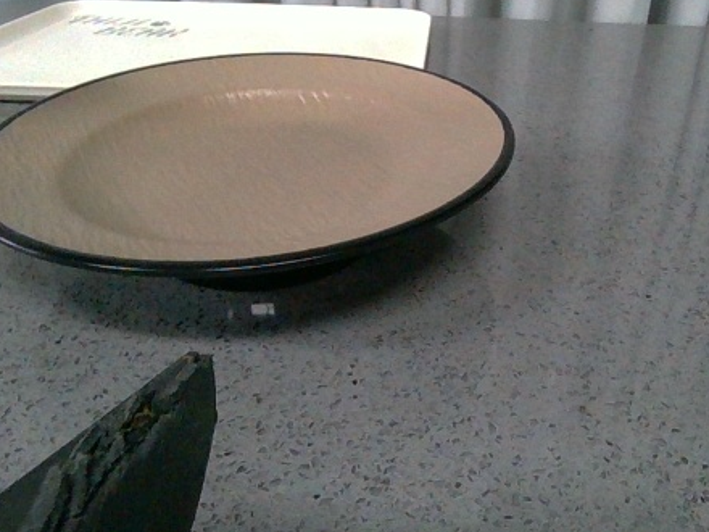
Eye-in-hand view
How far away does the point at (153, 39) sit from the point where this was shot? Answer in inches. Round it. 24
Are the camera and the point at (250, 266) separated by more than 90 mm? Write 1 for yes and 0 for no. 1
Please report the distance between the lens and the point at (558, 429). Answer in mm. 198
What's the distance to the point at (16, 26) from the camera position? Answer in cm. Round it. 61
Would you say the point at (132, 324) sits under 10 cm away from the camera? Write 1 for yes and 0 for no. 0
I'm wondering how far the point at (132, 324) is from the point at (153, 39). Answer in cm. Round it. 44
